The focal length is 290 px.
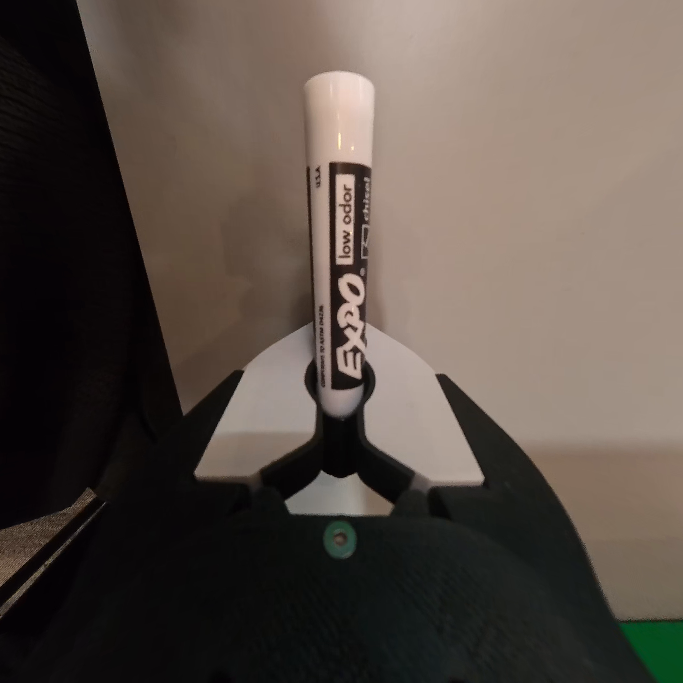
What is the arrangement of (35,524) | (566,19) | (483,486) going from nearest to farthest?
1. (483,486)
2. (566,19)
3. (35,524)

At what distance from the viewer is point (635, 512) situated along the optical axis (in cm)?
17.9

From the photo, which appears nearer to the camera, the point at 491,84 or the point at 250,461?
the point at 250,461

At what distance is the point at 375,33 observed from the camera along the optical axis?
11.9 centimetres

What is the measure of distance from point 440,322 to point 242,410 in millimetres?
109

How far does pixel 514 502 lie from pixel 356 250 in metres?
0.07

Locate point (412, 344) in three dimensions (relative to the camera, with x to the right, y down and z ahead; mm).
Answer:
(38, 1, 153)

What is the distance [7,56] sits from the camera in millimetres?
117

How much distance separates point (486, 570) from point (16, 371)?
0.21 metres

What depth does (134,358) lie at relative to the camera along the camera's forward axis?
0.17 meters

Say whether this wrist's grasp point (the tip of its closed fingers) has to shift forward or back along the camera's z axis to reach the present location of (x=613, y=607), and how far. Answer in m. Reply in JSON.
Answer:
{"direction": "forward", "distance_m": 0.053}

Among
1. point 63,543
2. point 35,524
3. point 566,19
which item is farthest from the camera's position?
point 35,524

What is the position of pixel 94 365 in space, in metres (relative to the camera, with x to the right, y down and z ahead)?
(-0.144, 0.014, 0.168)

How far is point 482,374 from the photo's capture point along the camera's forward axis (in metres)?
0.16

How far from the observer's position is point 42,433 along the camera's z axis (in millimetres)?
167

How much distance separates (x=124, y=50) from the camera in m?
0.12

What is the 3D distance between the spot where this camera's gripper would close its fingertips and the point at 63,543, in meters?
0.95

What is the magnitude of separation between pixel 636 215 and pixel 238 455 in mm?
199

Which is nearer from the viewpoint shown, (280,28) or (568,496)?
(280,28)

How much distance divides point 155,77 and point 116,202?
0.06 meters

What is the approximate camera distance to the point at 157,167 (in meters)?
0.13

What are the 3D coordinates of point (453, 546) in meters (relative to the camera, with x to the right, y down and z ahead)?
(0.019, 0.036, 0.050)

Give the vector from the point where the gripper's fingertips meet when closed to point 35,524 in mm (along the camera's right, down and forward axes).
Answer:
(-971, 589, 765)

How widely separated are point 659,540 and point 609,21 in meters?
0.28

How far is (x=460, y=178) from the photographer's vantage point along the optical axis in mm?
133

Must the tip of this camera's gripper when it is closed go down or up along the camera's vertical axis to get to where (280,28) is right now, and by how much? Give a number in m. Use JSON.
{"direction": "up", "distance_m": 0.123}

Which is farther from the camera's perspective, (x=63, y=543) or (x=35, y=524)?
(x=35, y=524)
